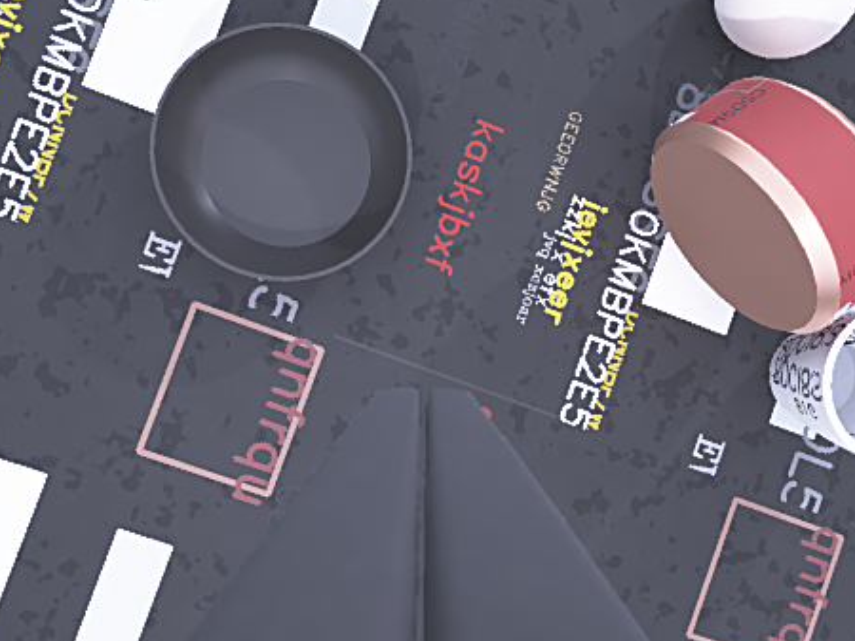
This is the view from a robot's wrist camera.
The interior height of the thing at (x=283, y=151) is 2.0 centimeters.
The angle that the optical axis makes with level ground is 83 degrees.
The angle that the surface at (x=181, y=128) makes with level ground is 52 degrees.
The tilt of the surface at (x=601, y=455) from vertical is 90 degrees.
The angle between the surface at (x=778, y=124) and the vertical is 52 degrees.
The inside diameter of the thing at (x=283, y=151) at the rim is 8.4 centimeters.
